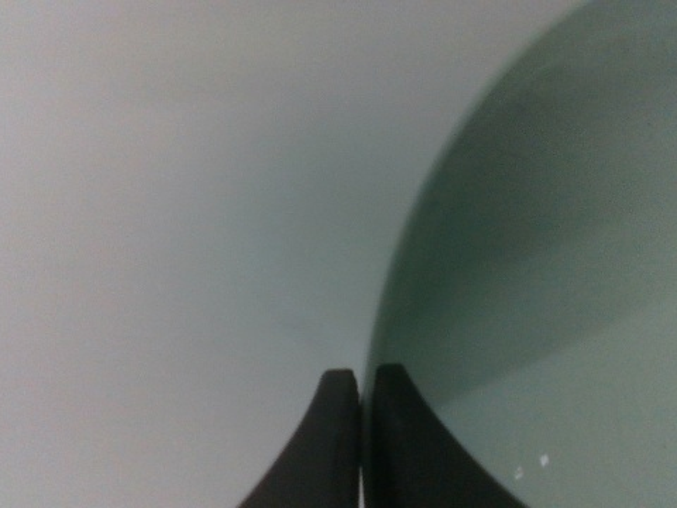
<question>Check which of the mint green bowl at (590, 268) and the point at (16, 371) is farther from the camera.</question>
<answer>point at (16, 371)</answer>
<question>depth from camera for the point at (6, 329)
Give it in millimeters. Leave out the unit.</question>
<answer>237</answer>
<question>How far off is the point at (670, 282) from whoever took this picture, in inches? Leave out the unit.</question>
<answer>6.5</answer>
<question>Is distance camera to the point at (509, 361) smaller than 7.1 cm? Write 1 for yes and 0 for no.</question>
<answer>0</answer>
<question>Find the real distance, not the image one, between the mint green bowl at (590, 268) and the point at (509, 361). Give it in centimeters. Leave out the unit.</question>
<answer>3.1</answer>
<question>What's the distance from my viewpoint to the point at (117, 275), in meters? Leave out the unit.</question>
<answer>0.246</answer>
